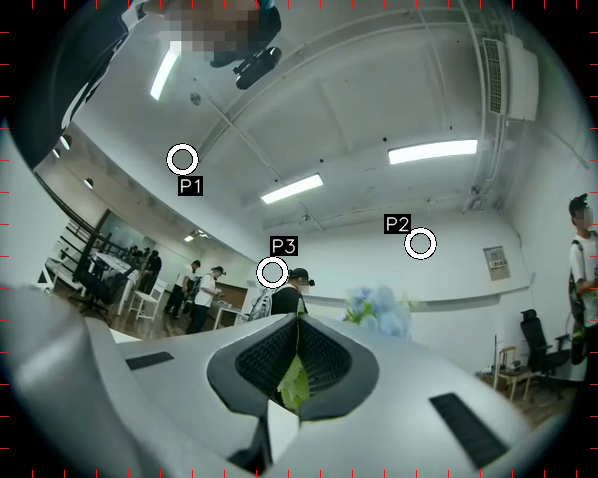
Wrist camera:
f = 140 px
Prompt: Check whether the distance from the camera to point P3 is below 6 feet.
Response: No

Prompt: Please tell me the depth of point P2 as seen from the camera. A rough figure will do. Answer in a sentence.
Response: I'd say 7 feet.

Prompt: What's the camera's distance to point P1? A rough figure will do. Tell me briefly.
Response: Approximately 7 feet.

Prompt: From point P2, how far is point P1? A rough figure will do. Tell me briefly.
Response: Approximately 16 feet.

